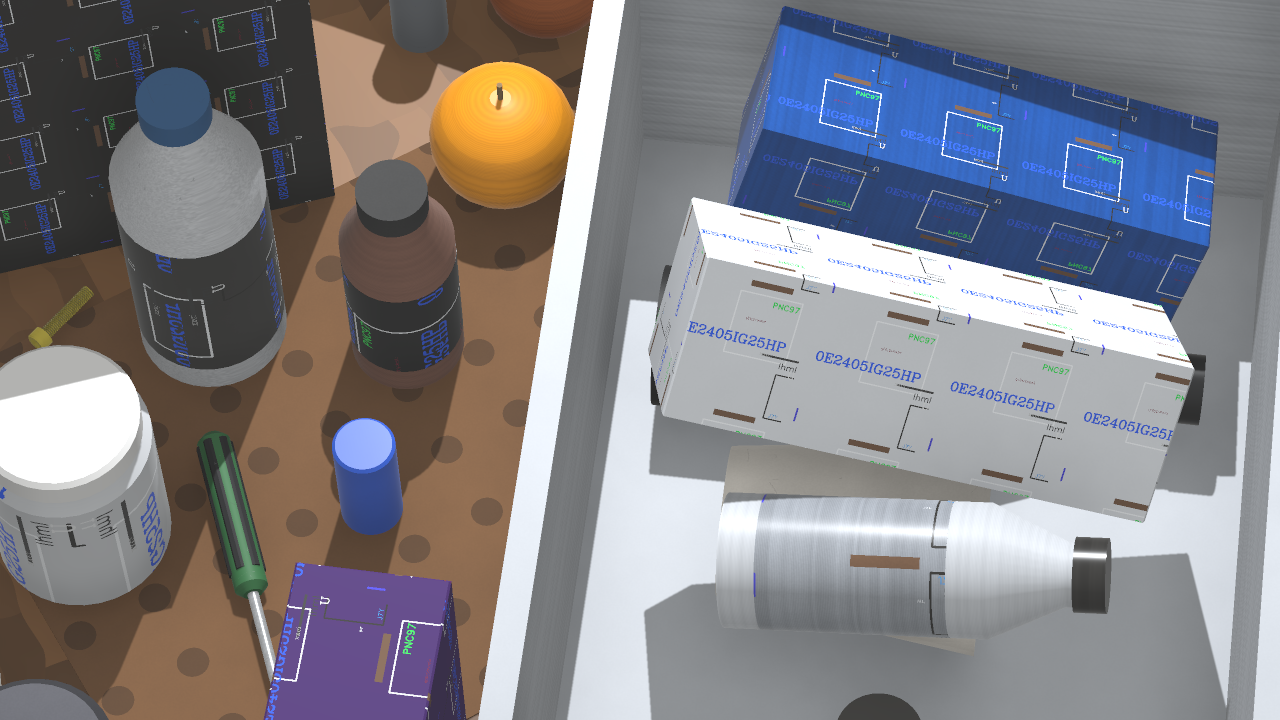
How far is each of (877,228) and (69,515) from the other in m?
0.355

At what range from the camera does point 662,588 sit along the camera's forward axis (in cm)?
196.6

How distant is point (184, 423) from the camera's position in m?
2.013

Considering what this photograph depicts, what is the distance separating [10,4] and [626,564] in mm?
349

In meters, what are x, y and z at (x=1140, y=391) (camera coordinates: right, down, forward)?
(0.198, 0.012, 1.850)

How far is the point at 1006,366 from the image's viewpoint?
1842 mm

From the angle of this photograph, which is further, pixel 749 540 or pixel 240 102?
pixel 240 102

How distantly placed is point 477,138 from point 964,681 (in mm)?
317

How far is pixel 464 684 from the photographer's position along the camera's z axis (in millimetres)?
1948

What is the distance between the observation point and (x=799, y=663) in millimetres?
1947

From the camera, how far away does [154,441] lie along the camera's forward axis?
192.5cm

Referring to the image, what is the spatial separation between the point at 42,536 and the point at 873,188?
370 mm

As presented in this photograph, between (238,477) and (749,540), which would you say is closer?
(749,540)

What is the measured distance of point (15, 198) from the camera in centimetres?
200.5

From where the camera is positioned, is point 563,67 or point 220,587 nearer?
point 220,587

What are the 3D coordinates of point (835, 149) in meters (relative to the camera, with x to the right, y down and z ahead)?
(0.080, -0.086, 1.919)

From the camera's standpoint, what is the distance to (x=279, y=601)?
1.969m
